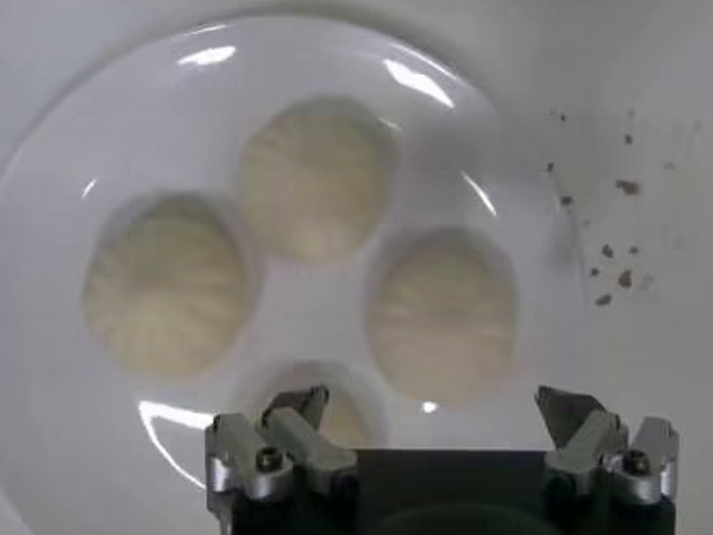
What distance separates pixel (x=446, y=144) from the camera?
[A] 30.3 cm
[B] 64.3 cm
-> A
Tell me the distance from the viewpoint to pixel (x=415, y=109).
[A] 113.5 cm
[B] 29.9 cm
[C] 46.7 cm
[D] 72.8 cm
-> B
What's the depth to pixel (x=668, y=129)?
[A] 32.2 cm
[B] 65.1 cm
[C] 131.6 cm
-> A
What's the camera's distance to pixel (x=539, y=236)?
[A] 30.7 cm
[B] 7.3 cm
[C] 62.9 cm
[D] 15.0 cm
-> A
